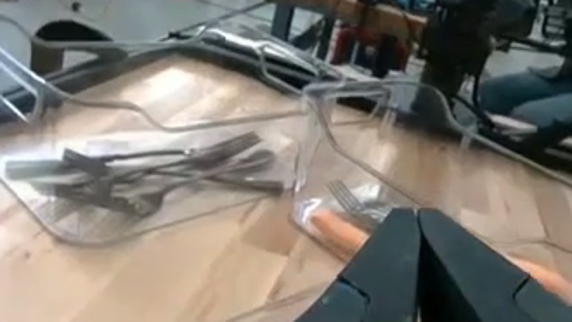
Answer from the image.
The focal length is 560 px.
From the viewpoint of this photo, pixel (245, 172) is 527 mm away.
Seen from the camera, of pixel (285, 160) and pixel (123, 49) the further one is pixel (123, 49).
Pixel (123, 49) and pixel (557, 277) sit about 537 mm from each other.
From the viewpoint of this photo, pixel (456, 99) is 740 mm away.
When pixel (557, 277) and pixel (174, 104) are compared by camera distance, the farther is pixel (174, 104).
